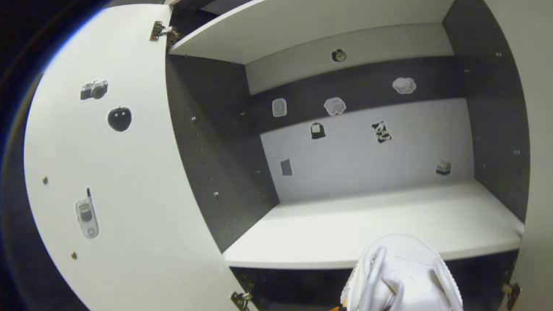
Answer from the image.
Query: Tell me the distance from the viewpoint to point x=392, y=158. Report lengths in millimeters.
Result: Around 480mm.
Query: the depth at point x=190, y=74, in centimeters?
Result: Around 41.4cm.
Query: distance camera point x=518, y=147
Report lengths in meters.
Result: Around 0.187m.
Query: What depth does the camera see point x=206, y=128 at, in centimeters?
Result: Around 43.5cm.
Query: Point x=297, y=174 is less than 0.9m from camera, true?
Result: Yes.
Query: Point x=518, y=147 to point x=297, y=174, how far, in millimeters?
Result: Around 486mm.
